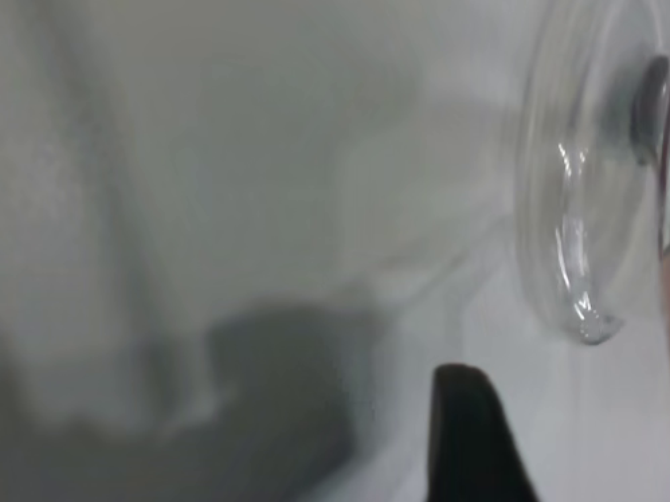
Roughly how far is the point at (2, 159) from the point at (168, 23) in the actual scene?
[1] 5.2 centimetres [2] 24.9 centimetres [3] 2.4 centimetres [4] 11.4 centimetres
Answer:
[3]
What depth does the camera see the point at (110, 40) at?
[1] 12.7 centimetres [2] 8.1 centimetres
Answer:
[2]
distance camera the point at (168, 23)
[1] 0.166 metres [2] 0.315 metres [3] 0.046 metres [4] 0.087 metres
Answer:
[4]
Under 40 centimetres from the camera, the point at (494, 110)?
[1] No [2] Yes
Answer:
[2]
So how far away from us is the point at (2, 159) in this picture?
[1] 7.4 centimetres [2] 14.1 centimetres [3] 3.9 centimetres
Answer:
[1]
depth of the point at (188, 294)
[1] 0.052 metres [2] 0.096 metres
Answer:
[2]
